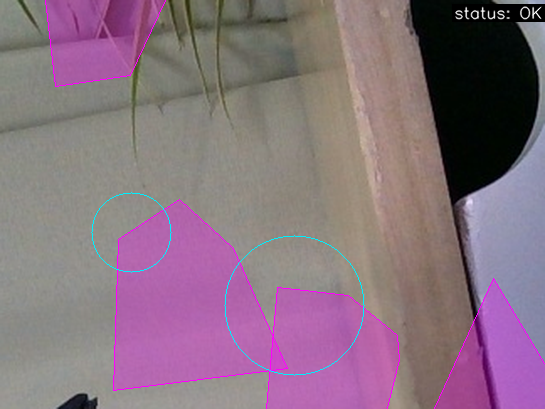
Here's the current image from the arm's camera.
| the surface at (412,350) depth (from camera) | 92 millimeters |
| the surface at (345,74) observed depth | 97 millimeters |
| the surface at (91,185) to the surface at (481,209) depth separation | 285 millimeters |
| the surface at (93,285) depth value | 383 millimeters |
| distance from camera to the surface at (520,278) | 95 millimeters |
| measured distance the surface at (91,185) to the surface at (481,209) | 313 millimeters |
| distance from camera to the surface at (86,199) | 381 millimeters |
